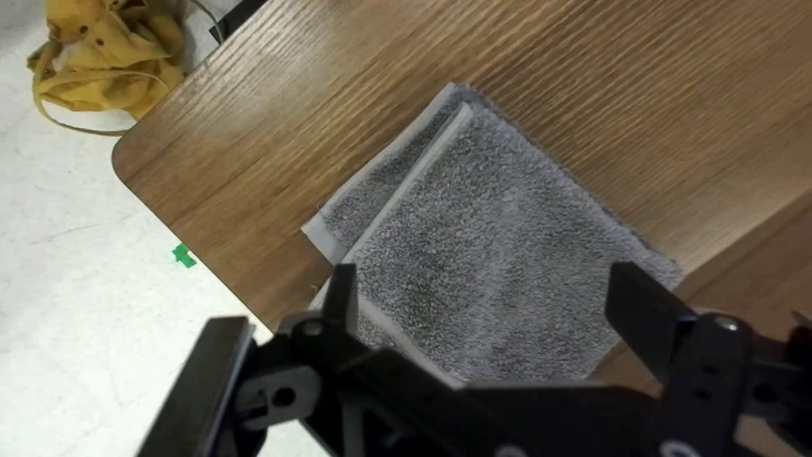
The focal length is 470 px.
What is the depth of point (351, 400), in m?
0.091
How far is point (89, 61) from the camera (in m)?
0.700
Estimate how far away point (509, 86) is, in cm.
25.1
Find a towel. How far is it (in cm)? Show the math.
Location: (495, 222)
Endpoints: (363, 167), (596, 367)
Size in pixels = sqrt((596 - 363)^2 + (367 - 167)^2) = 307 px
Physical size ≈ 17.1 cm
Depth = focal length * physical size / size in pixels = 470 * 17.1 / 307 = 26.2 cm
